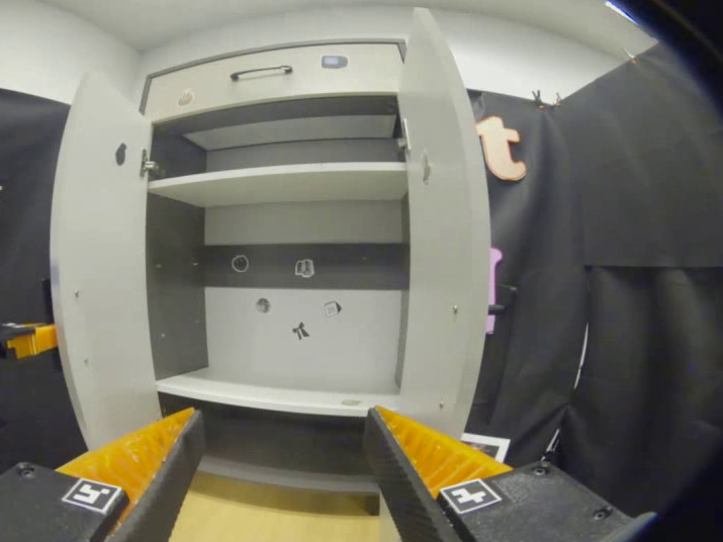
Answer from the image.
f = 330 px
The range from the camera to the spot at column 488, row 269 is 23.1 cm.
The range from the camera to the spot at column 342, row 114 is 56.4 cm.
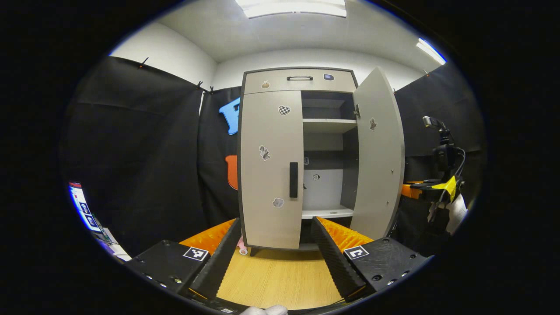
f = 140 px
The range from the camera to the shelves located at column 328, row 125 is 56.3 cm.
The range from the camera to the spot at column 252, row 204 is 53.4 cm.
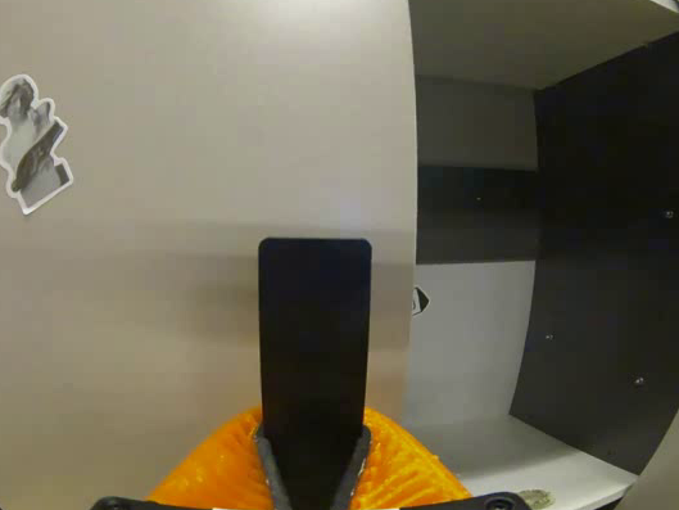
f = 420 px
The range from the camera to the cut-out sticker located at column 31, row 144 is 12.5 cm.
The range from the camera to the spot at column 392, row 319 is 16.1 cm.
